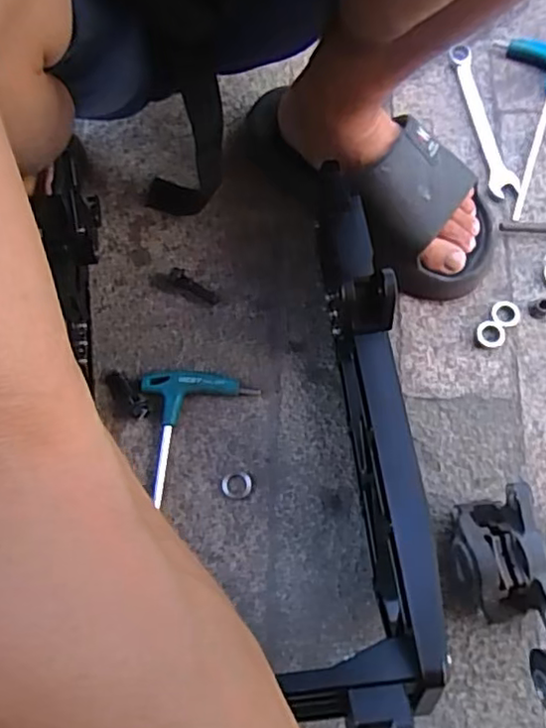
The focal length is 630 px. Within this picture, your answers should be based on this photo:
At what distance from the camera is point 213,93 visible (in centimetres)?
48.4

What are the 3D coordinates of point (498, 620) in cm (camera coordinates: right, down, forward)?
(16.3, 18.6, 45.6)

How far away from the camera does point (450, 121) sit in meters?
0.624

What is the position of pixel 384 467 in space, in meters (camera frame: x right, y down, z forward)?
(0.073, 0.069, 0.416)

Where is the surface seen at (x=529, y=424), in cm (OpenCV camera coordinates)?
(21.2, 5.1, 53.1)

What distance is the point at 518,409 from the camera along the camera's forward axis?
535 mm

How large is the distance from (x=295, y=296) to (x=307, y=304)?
0.014m

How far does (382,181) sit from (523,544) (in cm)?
29.8

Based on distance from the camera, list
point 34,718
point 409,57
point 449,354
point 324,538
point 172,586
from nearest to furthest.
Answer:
1. point 34,718
2. point 172,586
3. point 409,57
4. point 324,538
5. point 449,354

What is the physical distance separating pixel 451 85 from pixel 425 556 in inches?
18.29

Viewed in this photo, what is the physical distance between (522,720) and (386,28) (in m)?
0.466

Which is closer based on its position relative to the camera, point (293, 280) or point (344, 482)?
point (344, 482)

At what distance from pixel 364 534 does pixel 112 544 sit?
357 millimetres

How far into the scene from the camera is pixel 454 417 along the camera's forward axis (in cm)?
53.2

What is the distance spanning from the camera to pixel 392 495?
408 mm

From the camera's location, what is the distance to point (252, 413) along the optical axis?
0.529 metres

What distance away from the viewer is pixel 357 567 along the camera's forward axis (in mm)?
486

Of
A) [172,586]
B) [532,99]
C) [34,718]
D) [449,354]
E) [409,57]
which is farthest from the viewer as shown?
[532,99]

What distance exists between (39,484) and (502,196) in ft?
1.774

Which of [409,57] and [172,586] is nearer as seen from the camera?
[172,586]

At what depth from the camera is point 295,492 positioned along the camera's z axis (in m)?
0.510

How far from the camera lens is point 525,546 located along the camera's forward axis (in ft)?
1.451

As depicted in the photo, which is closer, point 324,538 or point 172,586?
point 172,586
